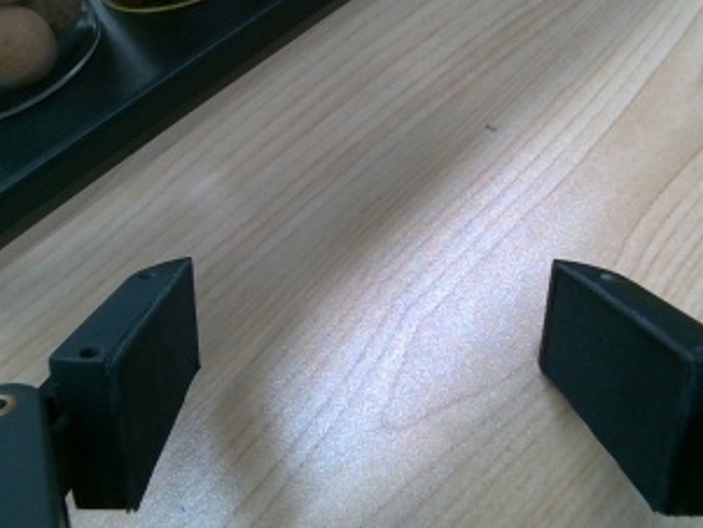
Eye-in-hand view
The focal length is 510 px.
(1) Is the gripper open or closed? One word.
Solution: Open
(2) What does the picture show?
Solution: Two black gripper fingers are spread apart over a light wood-grain surface, with a dark tray-like object holding a clear container of round brown items at the top left.
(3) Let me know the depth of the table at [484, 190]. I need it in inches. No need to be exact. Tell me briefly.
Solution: That's 7 inches.
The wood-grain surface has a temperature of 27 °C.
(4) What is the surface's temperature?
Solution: The wood-grain surface is at 27 °C.
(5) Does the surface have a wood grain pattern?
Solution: Yes, it does.
